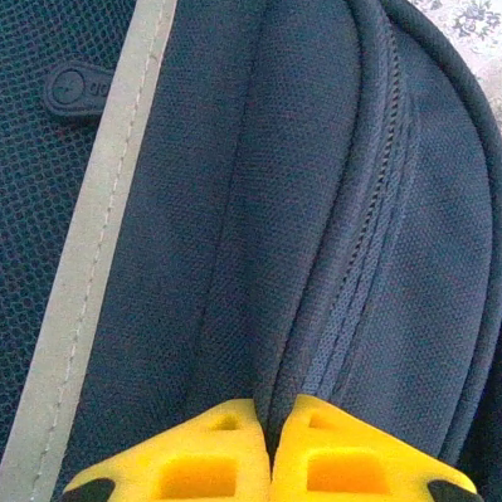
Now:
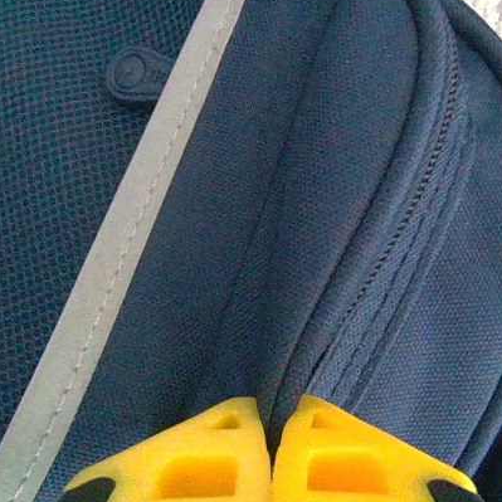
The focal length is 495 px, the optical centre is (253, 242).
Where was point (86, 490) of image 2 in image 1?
on the gripper
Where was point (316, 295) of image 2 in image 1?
moved
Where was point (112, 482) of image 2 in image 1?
on the gripper
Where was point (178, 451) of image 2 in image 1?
on the gripper
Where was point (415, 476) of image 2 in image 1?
on the gripper
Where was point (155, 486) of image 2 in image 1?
on the gripper
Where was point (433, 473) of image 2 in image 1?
on the gripper
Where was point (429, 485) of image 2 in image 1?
on the gripper
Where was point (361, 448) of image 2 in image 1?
on the gripper
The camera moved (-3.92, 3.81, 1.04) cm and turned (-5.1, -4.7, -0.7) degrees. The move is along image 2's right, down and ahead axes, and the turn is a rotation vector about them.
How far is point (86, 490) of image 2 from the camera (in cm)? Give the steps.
In image 1: it moves with the camera, so can't triangulate
Estimated depth ≈ 6.1 cm
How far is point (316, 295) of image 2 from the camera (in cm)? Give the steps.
In image 1: it moved, so can't triangulate
Estimated depth ≈ 8.4 cm
